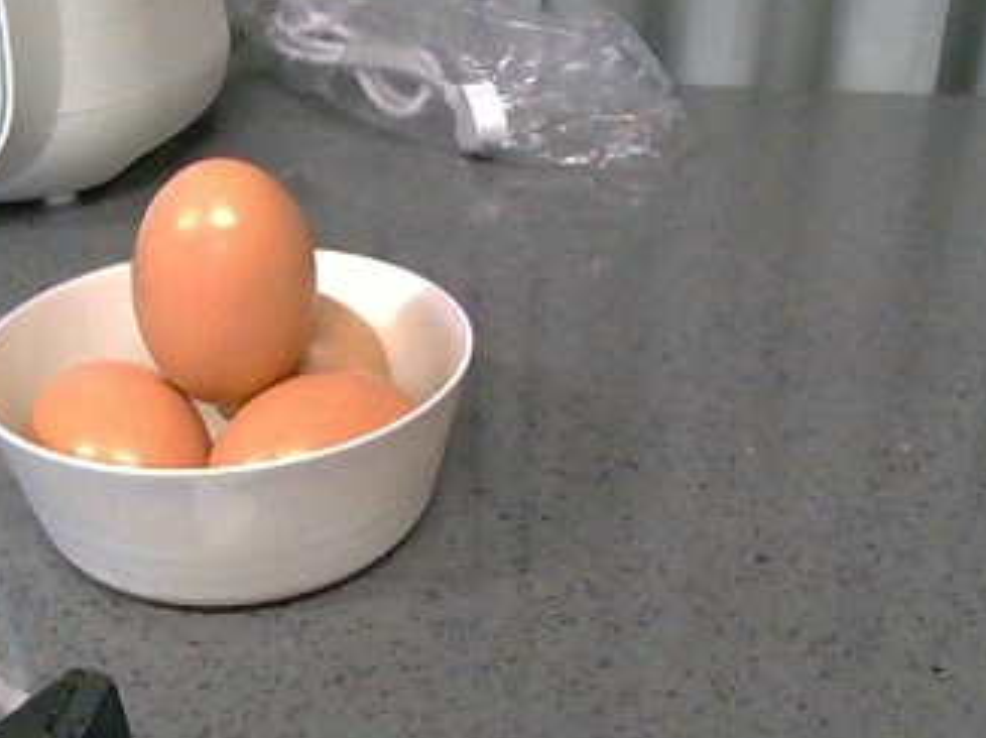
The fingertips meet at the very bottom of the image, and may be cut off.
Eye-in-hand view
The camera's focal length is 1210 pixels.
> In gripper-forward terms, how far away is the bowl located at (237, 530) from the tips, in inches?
~5.3in
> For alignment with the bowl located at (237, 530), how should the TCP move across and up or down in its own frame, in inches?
Left by 2.5in and down by 2.9in
